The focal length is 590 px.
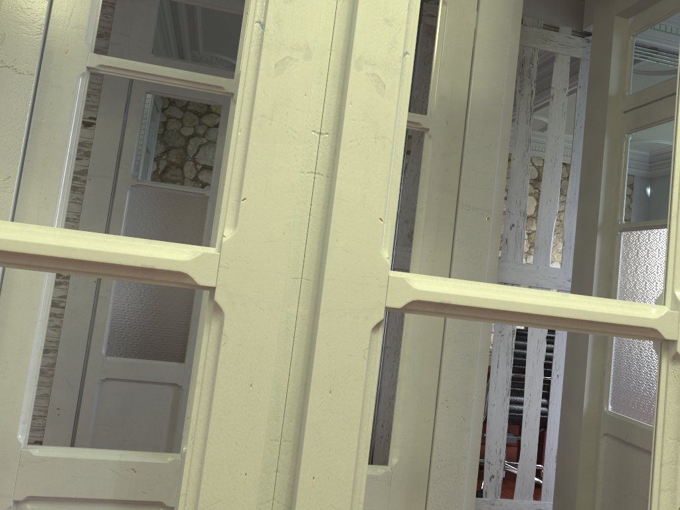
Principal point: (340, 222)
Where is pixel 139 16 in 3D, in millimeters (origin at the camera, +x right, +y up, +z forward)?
(-976, 1003, 2866)

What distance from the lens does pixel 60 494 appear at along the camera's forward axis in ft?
4.20

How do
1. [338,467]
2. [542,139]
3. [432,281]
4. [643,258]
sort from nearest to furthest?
[338,467] → [432,281] → [643,258] → [542,139]

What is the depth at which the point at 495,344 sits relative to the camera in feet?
10.4

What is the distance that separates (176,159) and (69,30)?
5.03 ft

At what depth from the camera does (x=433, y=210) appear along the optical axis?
59.5 inches

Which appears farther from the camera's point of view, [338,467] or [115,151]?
[115,151]

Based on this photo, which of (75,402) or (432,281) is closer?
(432,281)

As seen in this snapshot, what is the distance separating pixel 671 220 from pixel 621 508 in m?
2.44

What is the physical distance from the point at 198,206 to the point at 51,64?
5.12ft

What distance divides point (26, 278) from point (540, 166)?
237 inches

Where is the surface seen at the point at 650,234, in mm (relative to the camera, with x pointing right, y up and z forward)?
(1394, -57, 2640)

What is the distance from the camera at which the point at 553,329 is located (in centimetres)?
63

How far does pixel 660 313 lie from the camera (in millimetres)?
650

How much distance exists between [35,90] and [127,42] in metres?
1.65

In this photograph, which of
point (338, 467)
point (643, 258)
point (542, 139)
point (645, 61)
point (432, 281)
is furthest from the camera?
point (542, 139)

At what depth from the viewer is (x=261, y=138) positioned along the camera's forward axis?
1.86 feet

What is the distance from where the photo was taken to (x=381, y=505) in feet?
4.69

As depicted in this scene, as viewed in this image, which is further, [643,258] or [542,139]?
[542,139]

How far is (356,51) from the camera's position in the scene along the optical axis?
1.95 feet

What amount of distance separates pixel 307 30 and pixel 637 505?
270 cm

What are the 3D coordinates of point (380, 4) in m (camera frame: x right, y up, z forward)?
(0.04, 0.22, 0.60)

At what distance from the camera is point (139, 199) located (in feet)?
9.25
